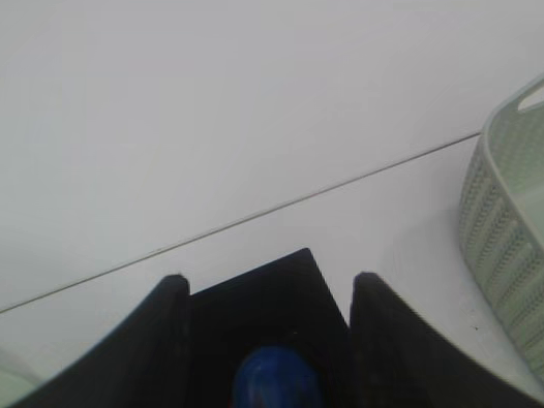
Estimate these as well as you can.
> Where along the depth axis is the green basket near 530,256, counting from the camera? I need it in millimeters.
219 mm.
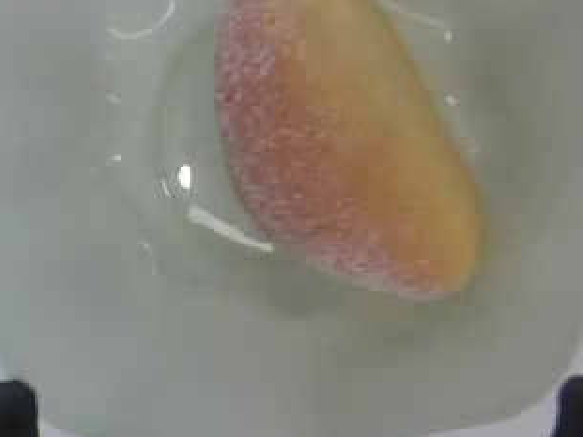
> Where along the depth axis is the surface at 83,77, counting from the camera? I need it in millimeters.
318 mm.
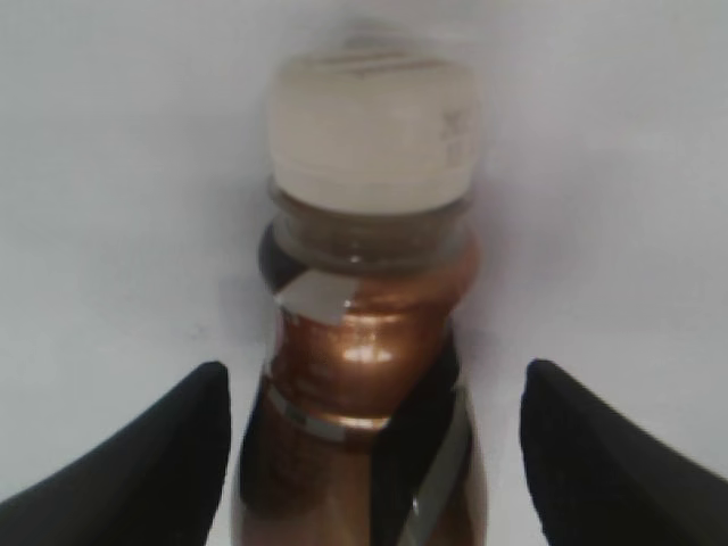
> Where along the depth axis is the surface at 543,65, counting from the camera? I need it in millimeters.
105 mm.
